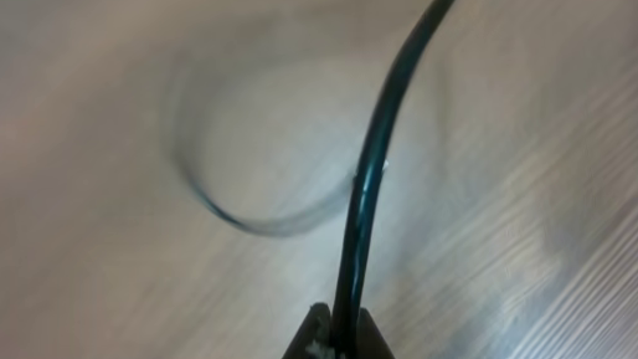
- distance from camera to the point at [88, 36] (centimetres): 40.8
- depth at the point at [214, 337] (centimetres): 31.9
- deeper of the point at [551, 30] and the point at [183, 19]: point at [183, 19]
- the point at [384, 86] camera range (centimetres): 34.3
- distance from camera to the point at [190, 172] (centimetres): 35.6
- estimated depth of the point at [507, 216] (centimetres): 30.2
- direct distance the point at [190, 172]–the point at [88, 36] (centimetres): 18.3
